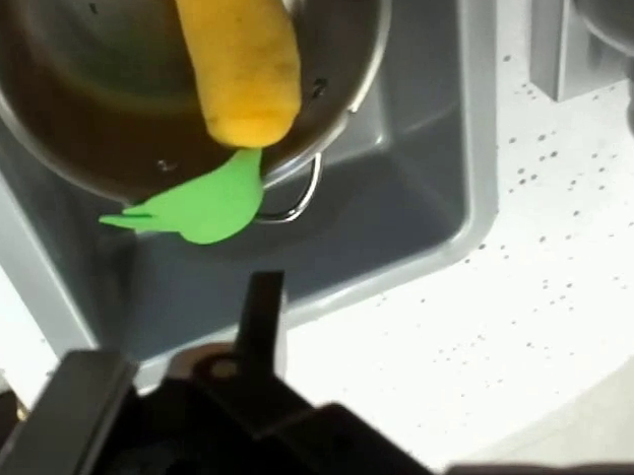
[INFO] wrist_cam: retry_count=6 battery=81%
Question: camera to the silver pot located at <89, 12> distance pls
In millimetres, please. Answer in a sentence.
Answer: Along the camera's viewing axis, the silver pot located at <89, 12> is 260 millimeters out.

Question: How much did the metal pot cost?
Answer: The photo can't show what the pot cost.

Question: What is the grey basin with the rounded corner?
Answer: A sink

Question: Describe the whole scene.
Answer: A metal pot sits in a grey sink set into a white speckled counter, with a yellow object in the pot and a bright green object at its rim. Dark gripper parts show along the bottom, and part of another metallic item is at the upper right.

Question: How far is point <3, 418> beyond point <302, 4> as seen from the camera? In millimetres, please. Answer in a sentence.
Answer: Taking point <302, 4> as the reference, point <3, 418> is farther away by 805 millimeters.

Question: Give me the depth of point <128, 289>. In millimetres, please. Answer in a sentence.
Answer: Looking through the camera, point <128, 289> is about 332 millimeters away.

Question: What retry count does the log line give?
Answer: The log line gives a retry count of 6.

